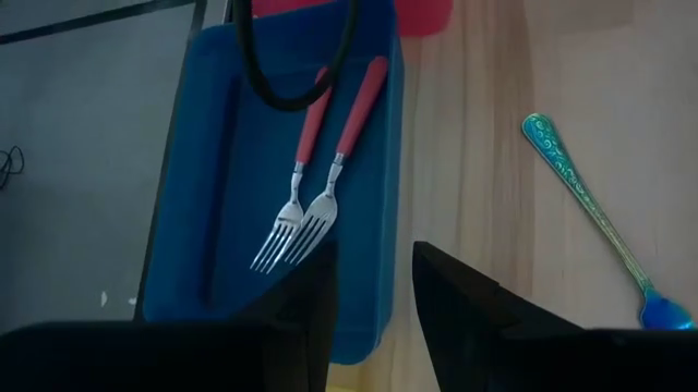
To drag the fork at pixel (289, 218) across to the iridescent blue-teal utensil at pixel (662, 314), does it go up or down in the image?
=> down
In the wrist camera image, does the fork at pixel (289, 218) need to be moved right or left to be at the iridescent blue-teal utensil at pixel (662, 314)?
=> right
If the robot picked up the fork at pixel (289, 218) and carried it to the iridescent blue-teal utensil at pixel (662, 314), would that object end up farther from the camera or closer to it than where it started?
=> closer
